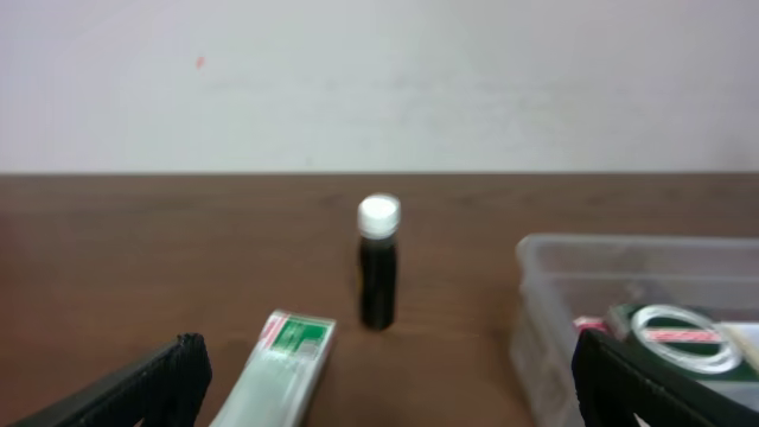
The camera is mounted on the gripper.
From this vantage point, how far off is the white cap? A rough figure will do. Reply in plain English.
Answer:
The camera sees the white cap at a depth of 30cm.
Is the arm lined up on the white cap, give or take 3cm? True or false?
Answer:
false
